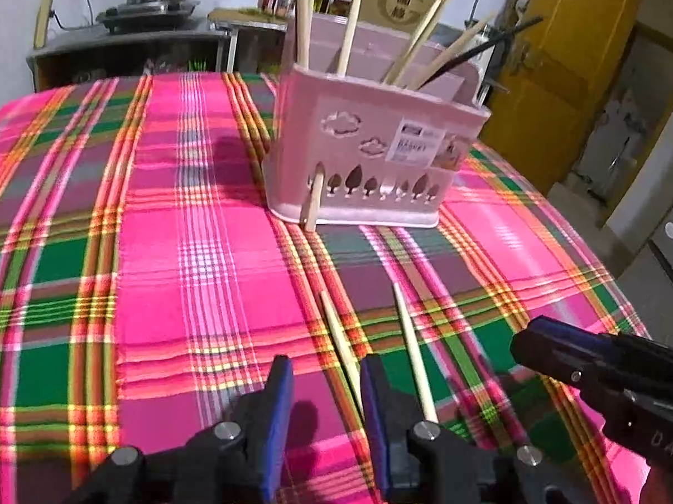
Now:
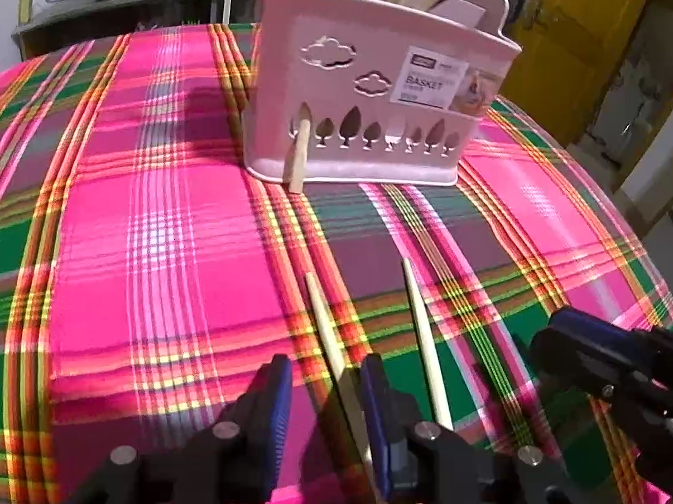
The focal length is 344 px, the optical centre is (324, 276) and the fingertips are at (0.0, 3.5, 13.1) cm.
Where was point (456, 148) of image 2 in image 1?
[437, 196]
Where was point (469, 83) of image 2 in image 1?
[447, 145]
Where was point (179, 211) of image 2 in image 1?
[220, 241]
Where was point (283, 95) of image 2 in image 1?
[303, 155]
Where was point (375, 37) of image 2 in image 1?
[376, 111]
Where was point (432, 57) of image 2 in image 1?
[419, 126]
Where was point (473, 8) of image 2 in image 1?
[454, 80]
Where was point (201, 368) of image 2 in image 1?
[244, 357]
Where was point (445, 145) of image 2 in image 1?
[428, 194]
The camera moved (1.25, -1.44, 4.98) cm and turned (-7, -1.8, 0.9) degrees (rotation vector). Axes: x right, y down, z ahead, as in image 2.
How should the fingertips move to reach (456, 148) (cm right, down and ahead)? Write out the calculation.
Match in image 1: (437, 196)
Lens distortion: too large to triangulate
Depth by eye ≈ 20.2 cm
Right of the camera ≈ 8.6 cm
Down from the camera ≈ -8.4 cm
From the fingertips = (right, down, depth) - fingertips = (8.6, -8.4, 20.2) - (0.0, 3.5, 13.1) = (8.6, -11.9, 7.1) cm
Between the fingers? no
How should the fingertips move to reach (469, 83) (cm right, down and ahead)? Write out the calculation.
Match in image 1: (447, 145)
Lens distortion: too large to triangulate
Depth by eye ≈ 16.0 cm
Right of the camera ≈ 8.2 cm
Down from the camera ≈ -10.9 cm
From the fingertips = (right, down, depth) - fingertips = (8.2, -10.9, 16.0) - (0.0, 3.5, 13.1) = (8.2, -14.4, 2.9) cm
Between the fingers? no
